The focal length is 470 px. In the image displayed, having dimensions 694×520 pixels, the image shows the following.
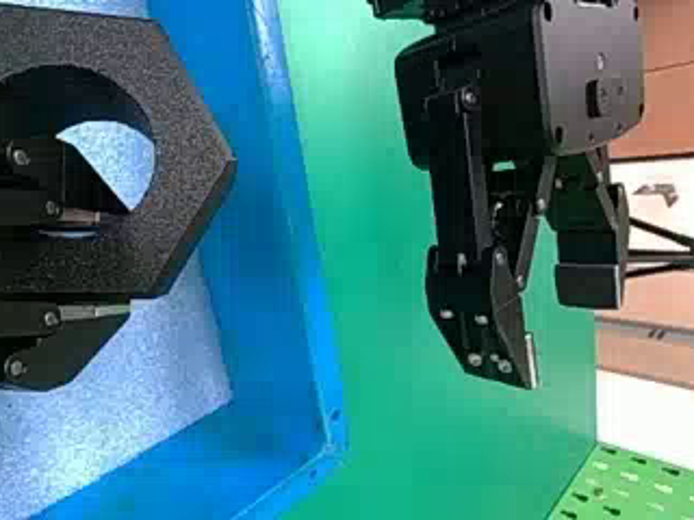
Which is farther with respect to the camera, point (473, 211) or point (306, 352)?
point (306, 352)

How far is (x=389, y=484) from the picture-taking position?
481mm

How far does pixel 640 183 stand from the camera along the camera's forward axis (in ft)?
7.480

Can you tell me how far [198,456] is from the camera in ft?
0.926

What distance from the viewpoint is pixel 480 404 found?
0.603 metres

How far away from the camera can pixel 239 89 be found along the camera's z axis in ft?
0.806

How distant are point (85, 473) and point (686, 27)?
2670 mm

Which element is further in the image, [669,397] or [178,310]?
[669,397]

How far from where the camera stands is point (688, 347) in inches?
57.42

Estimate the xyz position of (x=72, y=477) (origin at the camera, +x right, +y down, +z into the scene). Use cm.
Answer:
(-15.9, 12.6, 25.8)

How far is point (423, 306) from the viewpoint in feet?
1.640

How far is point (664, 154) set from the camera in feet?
7.335

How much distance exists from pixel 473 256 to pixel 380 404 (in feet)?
1.145

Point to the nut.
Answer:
(191, 163)

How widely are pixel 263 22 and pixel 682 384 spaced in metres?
1.470

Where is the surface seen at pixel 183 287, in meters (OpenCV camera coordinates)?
(-0.108, 0.018, 0.303)

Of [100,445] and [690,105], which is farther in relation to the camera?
[690,105]
